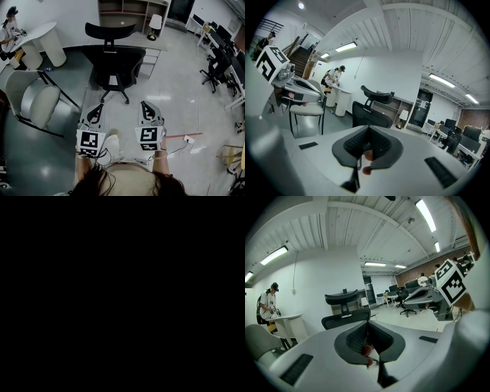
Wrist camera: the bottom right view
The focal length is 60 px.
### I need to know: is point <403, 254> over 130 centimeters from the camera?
Yep.

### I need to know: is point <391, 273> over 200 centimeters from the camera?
Yep.

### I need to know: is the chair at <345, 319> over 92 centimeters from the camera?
Nope.

